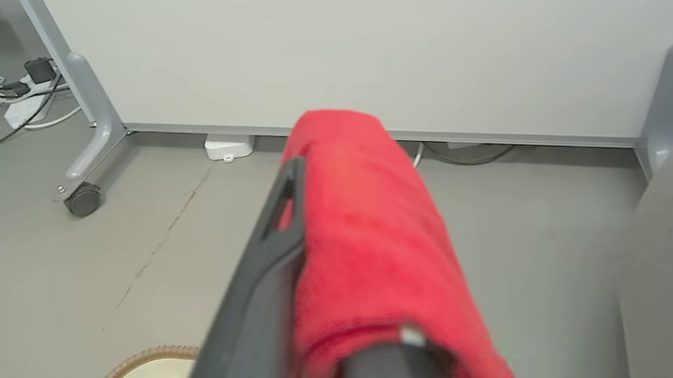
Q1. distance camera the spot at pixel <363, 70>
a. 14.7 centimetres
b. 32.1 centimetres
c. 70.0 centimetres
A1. c

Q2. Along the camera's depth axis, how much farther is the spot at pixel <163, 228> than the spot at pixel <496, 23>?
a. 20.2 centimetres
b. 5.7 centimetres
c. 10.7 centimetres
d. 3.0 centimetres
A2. a

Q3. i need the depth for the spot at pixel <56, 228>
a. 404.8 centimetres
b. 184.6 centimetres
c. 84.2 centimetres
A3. c

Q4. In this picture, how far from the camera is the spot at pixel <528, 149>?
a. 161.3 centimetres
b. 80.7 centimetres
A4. b

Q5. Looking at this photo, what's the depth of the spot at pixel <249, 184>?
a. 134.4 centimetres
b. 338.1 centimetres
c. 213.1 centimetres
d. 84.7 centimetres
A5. d

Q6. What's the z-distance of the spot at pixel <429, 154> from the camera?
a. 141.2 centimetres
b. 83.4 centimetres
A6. b

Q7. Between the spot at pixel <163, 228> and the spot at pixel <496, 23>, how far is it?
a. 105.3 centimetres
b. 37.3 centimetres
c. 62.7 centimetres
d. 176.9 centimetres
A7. c

